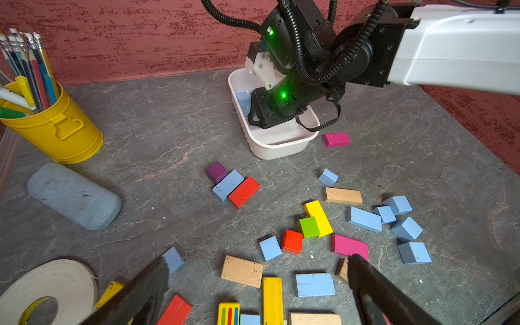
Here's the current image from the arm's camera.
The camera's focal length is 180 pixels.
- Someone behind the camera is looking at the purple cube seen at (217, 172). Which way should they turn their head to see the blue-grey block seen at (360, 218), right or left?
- right
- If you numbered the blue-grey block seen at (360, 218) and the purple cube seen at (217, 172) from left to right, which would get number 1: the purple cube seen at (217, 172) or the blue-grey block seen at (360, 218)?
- the purple cube
